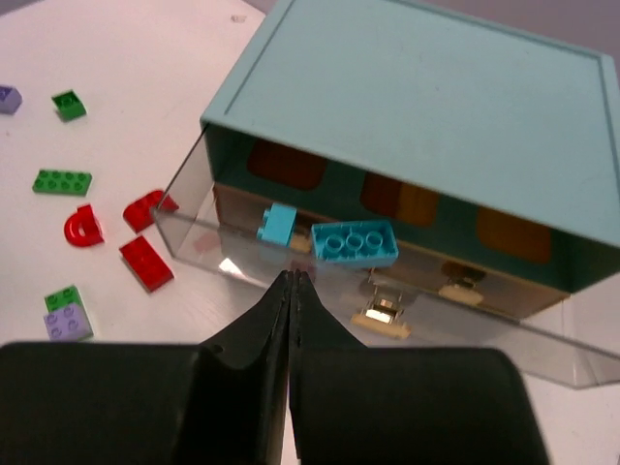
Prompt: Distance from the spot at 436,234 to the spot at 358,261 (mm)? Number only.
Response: 85

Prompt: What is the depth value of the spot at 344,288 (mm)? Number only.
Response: 262

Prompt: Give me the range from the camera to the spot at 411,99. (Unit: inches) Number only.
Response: 12.0

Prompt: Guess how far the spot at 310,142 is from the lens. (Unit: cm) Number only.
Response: 26.7

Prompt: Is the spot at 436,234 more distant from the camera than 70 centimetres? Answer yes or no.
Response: No.

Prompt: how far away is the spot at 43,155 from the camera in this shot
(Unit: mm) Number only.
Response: 517

